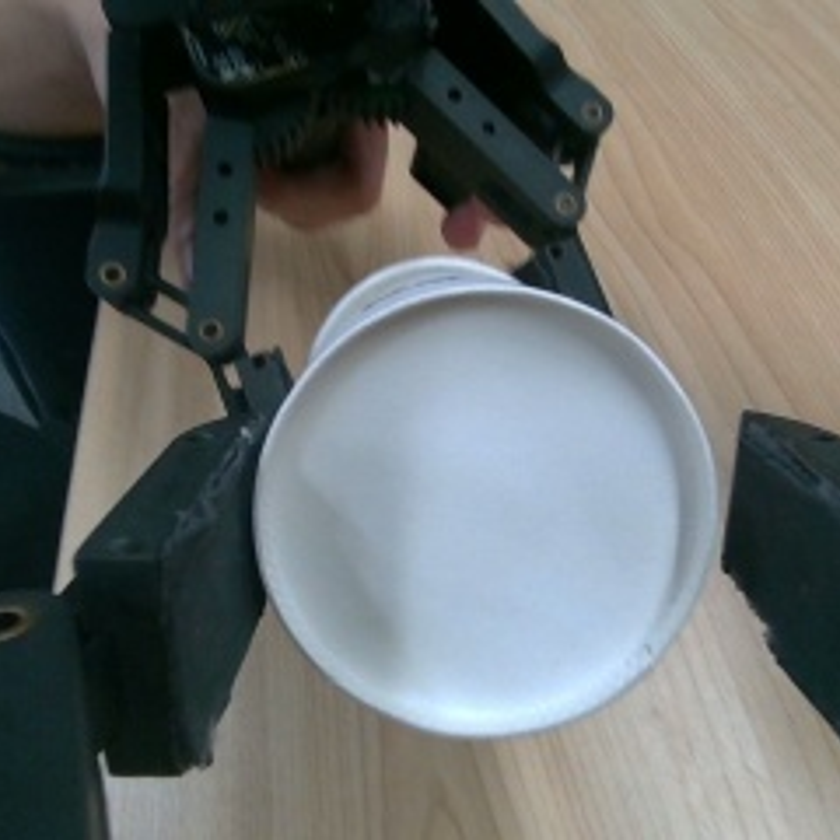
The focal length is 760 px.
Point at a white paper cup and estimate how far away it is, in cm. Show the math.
Pixel: (488, 491)
Edge pixels: (385, 713), (587, 309)
Size in the image = √((587 − 385)² + (713 − 309)²) = 452 px
Physical size ≈ 5.0 cm
Depth = focal length × physical size ÷ size in the image = 760 × 5.0 ÷ 452 = 8.4 cm
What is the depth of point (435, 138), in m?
0.170
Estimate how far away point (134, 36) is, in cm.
15.5
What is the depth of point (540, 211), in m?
0.164
